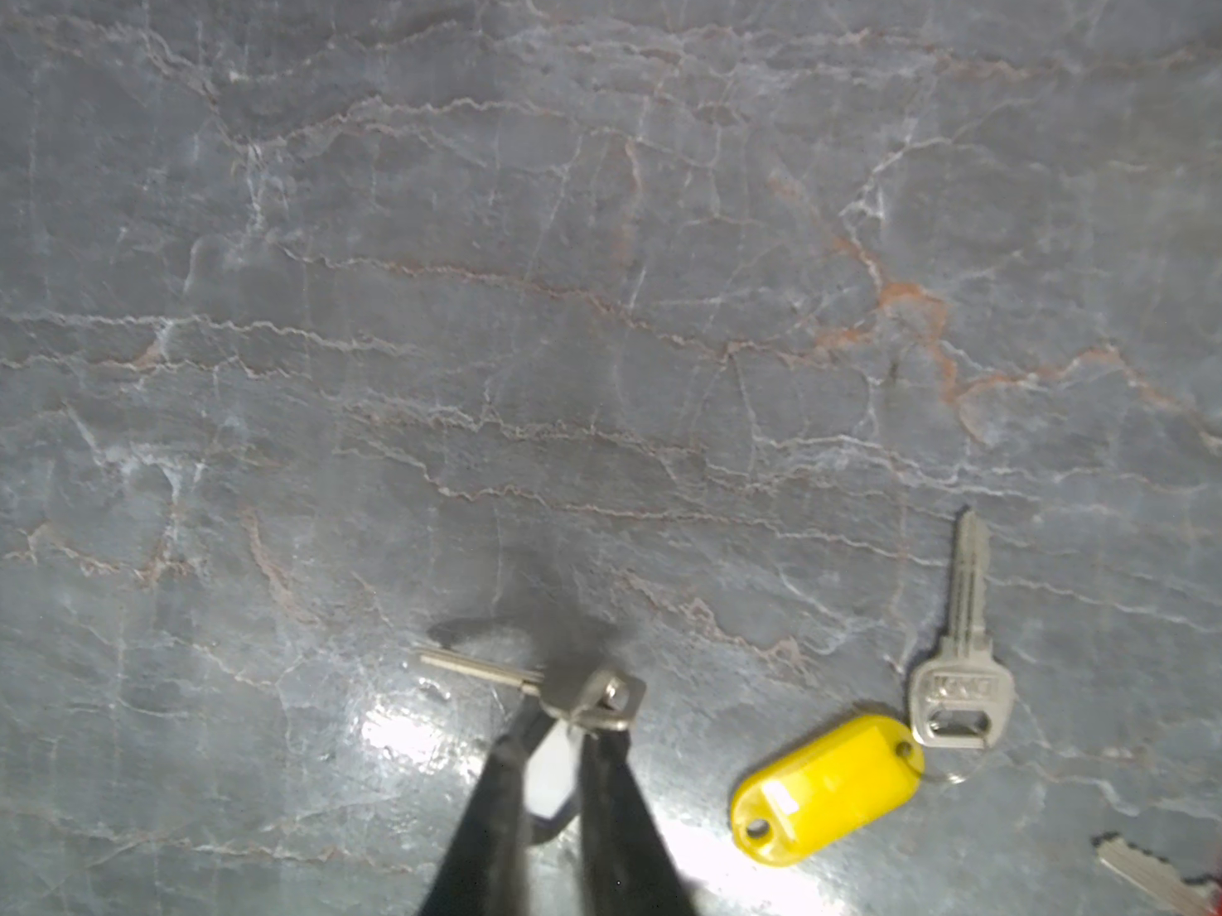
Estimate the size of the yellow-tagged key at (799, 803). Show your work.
Actual size ≈ 4.9 cm
Edges: (735, 839), (915, 740)
Apparent size = sqrt((915 - 735)^2 + (839 - 740)^2) = 205 px
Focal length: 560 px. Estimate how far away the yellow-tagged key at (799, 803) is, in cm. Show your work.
Distance from the camera = focal length * actual size / apparent size = 560 * 4.9 / 205 = 13.4 cm
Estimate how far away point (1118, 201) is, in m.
0.126
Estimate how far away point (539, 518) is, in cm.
13.4
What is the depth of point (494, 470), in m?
0.133
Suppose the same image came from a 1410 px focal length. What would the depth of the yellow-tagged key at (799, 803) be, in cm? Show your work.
Distance from the camera = focal length * actual size / apparent size = 1410 * 4.9 / 205 = 33.7 cm
